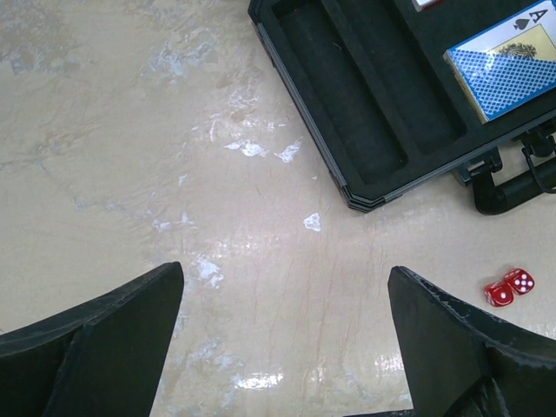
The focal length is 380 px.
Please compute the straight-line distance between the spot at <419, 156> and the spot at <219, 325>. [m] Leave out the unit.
0.236
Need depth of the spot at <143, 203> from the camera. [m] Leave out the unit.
0.377
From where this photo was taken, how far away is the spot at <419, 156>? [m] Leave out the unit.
0.290
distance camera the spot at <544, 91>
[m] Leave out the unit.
0.272
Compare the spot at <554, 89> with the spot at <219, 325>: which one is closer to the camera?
spot at <554, 89>
